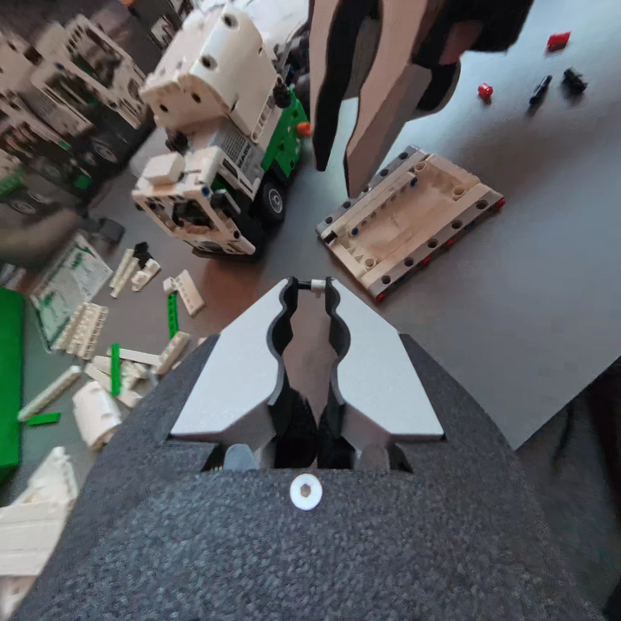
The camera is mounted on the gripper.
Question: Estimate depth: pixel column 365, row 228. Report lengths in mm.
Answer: 177 millimeters

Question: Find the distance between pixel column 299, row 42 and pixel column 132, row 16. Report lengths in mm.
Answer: 252 millimeters

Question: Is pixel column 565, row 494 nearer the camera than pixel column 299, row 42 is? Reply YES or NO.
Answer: YES

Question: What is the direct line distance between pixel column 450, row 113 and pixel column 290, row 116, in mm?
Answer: 113 millimeters

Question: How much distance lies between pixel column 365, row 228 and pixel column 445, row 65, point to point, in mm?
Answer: 85 millimeters

